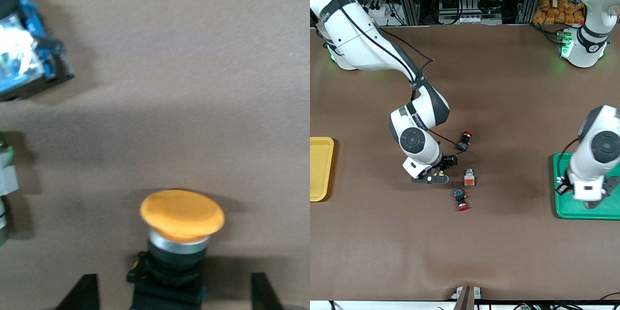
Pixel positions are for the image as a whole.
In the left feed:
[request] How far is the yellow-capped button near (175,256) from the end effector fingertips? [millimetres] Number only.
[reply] 37
